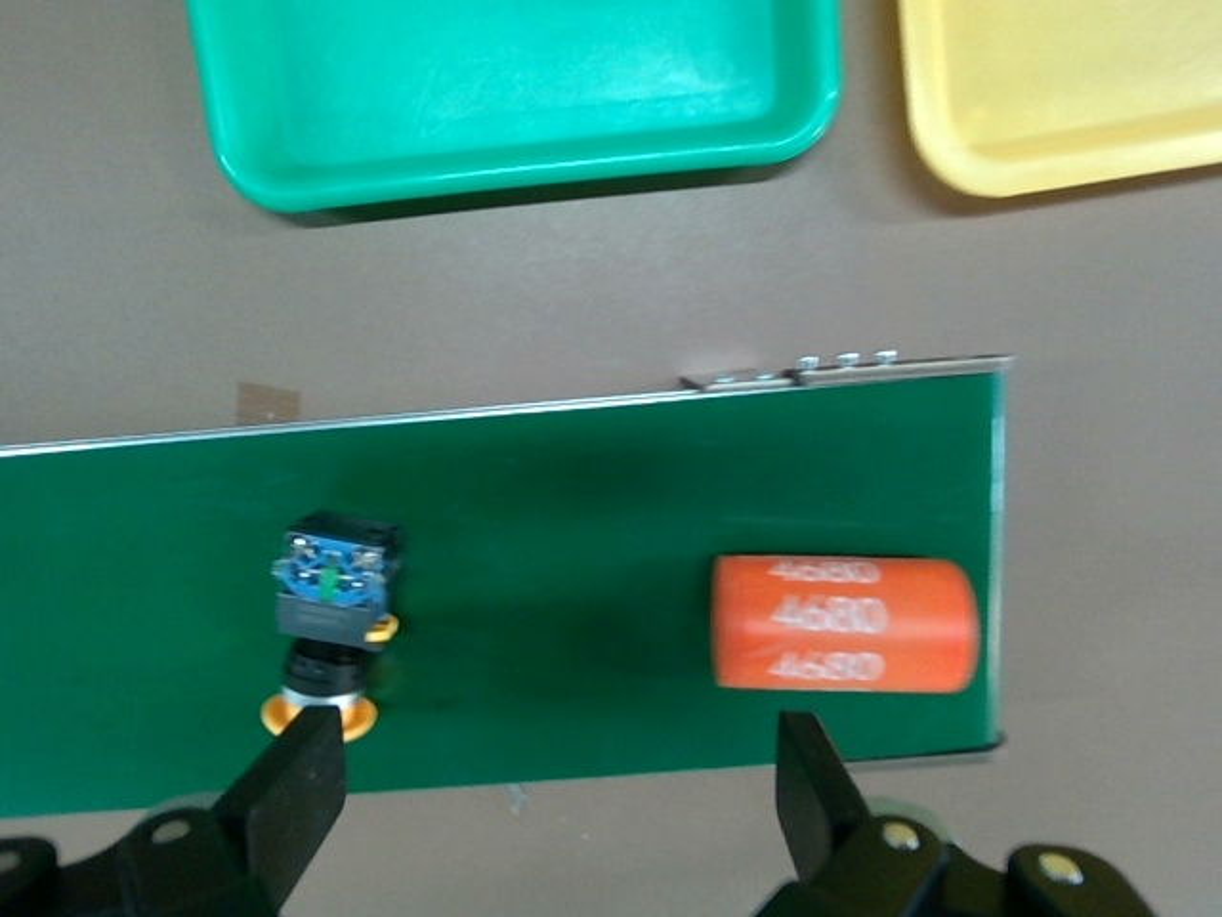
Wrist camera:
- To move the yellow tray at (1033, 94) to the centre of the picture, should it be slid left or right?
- Left.
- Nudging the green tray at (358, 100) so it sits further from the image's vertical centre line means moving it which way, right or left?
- Left.
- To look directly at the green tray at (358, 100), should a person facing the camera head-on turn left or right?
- Right.
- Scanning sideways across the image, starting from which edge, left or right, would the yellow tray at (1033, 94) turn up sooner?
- Right.
